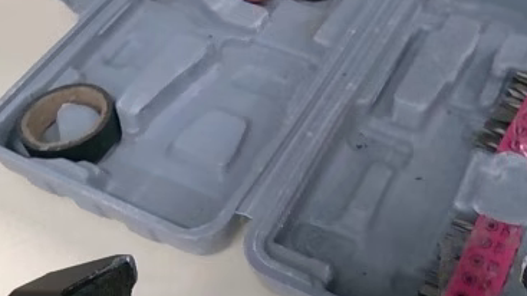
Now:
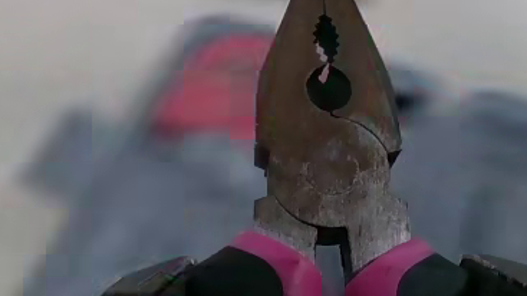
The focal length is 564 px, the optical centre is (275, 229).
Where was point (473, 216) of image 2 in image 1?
[397, 36]
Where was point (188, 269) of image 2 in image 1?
on the gripper
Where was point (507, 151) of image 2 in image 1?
out of view
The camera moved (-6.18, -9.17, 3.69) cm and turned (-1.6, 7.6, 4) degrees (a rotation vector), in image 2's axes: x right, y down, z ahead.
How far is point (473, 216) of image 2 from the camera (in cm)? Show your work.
Same point in image 1: (397, 36)
Lens distortion: small
With the camera's turn undone = (397, 36) rotated by (1.6, -7.6, -4) degrees = (307, 16)
Shift in y = 16 - 216 = -200 px
Pixels from centre = 16 - 229 = -213 px
Depth = (focal length × move down - pixels from centre × move ahead) / shift = (564 × (-9.17) - (-213) × 3.69) / (-200) = (-5171.88 - (-785.97)) / (-200) = -4385.91 / (-200) = 21.9 cm
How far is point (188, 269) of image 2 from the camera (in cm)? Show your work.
Same point in image 1: it moves with the camera, so can't triangulate
Estimated depth ≈ 9.0 cm
